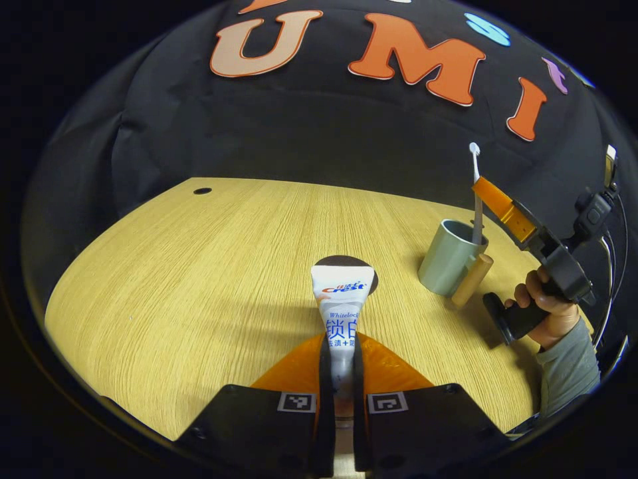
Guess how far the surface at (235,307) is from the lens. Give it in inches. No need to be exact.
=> About 10 in from the camera.
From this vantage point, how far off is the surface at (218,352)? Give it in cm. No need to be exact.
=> Looks like 19 cm.
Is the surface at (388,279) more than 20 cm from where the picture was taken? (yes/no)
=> Yes
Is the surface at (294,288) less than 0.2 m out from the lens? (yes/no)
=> No
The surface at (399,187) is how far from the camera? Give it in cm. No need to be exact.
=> Around 73 cm.
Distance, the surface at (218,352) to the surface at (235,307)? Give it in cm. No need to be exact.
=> It comes to 8 cm.
